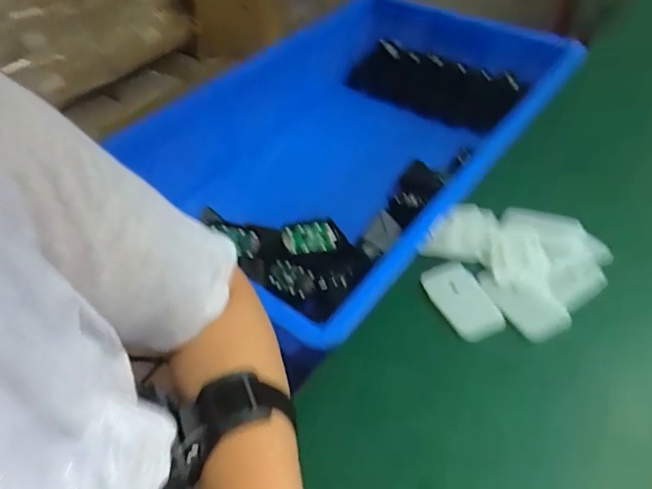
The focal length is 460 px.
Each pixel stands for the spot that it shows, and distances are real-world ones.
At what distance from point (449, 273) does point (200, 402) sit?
0.25m

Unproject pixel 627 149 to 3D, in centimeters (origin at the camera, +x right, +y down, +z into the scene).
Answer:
(59.9, -18.9, 93.4)

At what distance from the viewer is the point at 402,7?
2.324 ft

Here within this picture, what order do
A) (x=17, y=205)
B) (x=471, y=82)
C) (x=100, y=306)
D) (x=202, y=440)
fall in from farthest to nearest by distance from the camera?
(x=471, y=82) → (x=202, y=440) → (x=100, y=306) → (x=17, y=205)

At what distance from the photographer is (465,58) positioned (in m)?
0.73

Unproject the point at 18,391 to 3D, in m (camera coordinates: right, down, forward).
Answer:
(-0.104, 0.050, 0.153)

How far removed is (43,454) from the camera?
0.525 feet

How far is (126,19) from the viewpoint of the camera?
61.04 inches

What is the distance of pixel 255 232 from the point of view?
0.58m

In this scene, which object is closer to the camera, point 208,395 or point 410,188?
point 208,395

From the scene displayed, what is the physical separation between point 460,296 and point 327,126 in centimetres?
76.0

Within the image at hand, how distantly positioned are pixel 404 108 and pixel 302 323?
1.963 feet

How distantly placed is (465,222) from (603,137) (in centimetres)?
65.7

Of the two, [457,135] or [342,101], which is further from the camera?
[342,101]

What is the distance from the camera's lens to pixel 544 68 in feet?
2.18

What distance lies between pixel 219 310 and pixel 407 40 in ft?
2.10

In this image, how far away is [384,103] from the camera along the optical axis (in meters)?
0.88

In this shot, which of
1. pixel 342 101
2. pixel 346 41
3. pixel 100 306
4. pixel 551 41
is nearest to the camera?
pixel 100 306

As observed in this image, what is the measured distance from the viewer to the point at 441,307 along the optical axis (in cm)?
40.5

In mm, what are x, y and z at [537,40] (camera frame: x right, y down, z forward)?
(293, -283, 644)

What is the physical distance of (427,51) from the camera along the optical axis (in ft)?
2.52

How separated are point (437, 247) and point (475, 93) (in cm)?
43.2

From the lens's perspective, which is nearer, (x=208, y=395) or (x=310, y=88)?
(x=208, y=395)
